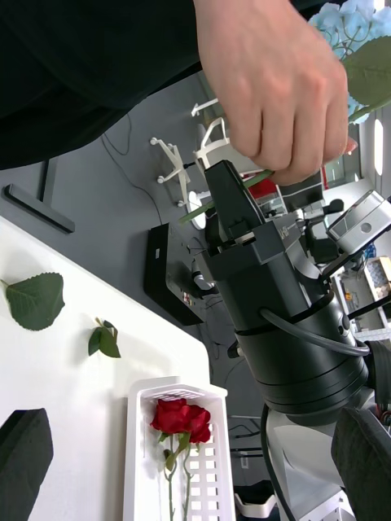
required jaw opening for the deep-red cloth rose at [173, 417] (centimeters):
6.9
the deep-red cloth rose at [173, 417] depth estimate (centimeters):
63.8
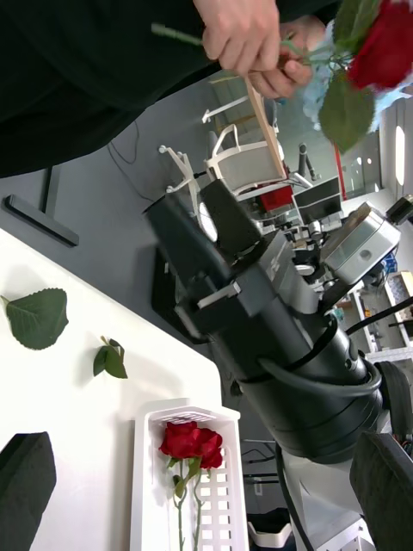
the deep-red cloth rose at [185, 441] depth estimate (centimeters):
63.8
